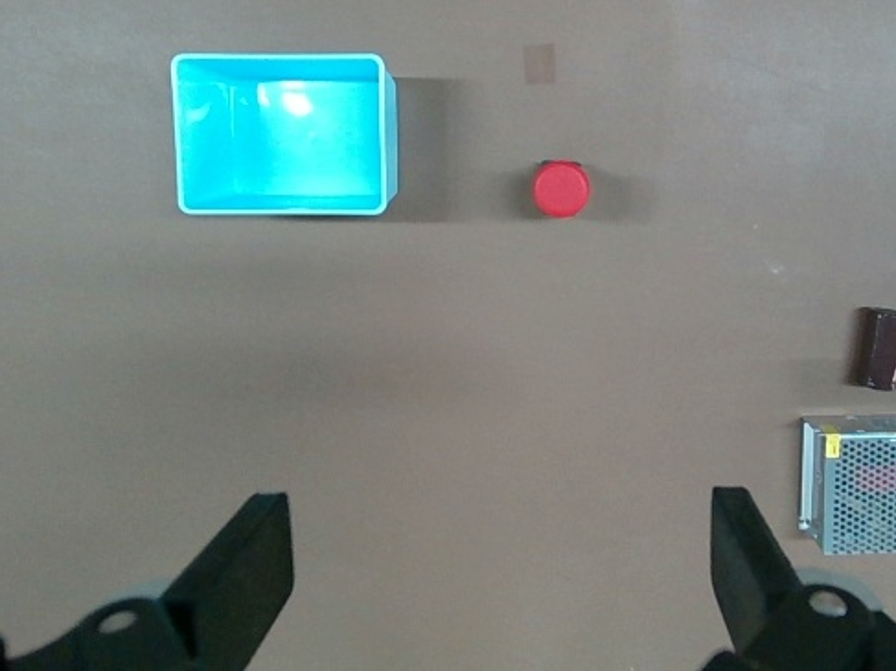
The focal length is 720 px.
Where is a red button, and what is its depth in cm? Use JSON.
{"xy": [563, 182], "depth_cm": 48.3}
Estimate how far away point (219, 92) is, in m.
0.531
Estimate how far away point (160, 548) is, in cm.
58.7
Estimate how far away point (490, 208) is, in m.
0.559
